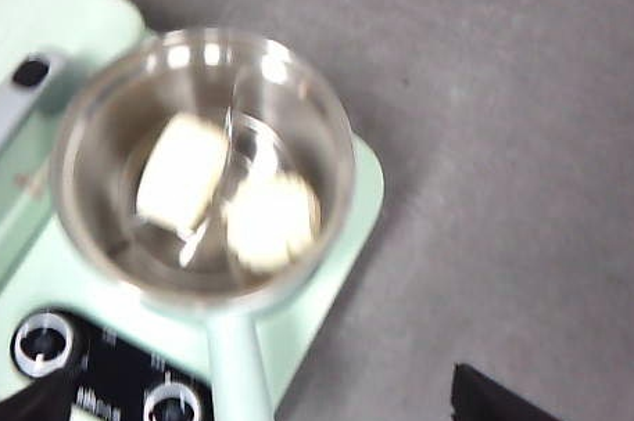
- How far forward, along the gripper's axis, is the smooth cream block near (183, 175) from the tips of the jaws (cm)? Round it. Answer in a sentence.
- Ignoring sideways offset, the smooth cream block near (183, 175) is ahead of the fingertips along the gripper's pointing direction by 22cm.
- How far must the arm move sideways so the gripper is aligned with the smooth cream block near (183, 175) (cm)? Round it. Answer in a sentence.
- The lateral offset of the smooth cream block near (183, 175) from the gripper fingertips is 4cm to the left.
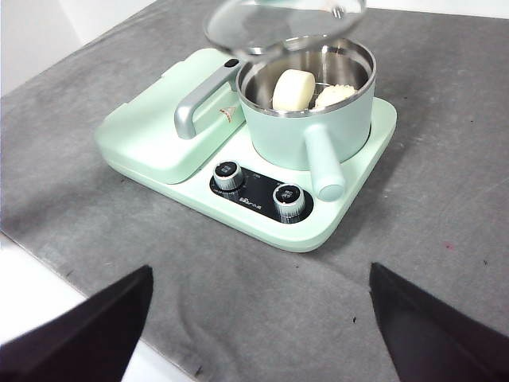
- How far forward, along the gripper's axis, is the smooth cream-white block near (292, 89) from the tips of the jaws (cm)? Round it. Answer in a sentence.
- Ignoring sideways offset, the smooth cream-white block near (292, 89) is ahead of the fingertips along the gripper's pointing direction by 33cm.
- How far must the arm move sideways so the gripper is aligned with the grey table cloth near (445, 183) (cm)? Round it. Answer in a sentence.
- The lateral offset of the grey table cloth near (445, 183) from the gripper fingertips is 23cm to the right.
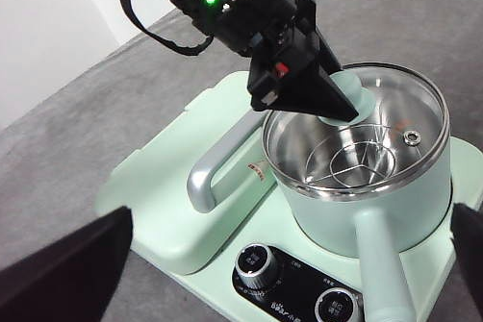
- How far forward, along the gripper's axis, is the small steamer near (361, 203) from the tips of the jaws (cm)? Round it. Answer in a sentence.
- Ignoring sideways offset, the small steamer near (361, 203) is ahead of the fingertips along the gripper's pointing direction by 17cm.
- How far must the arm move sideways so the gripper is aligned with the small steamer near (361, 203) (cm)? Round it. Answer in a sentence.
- The lateral offset of the small steamer near (361, 203) from the gripper fingertips is 5cm to the right.
